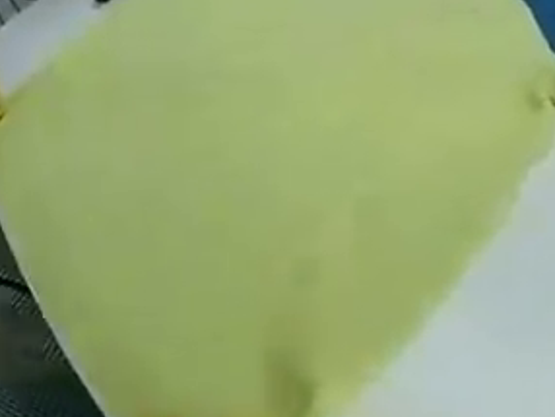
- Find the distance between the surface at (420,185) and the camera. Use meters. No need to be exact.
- 0.16m
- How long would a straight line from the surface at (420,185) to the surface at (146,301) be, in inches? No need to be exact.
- 5in
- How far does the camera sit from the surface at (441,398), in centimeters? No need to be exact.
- 12cm
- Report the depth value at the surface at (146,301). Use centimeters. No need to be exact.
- 16cm
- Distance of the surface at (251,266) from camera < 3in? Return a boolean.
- false
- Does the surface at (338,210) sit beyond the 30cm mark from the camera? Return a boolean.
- false
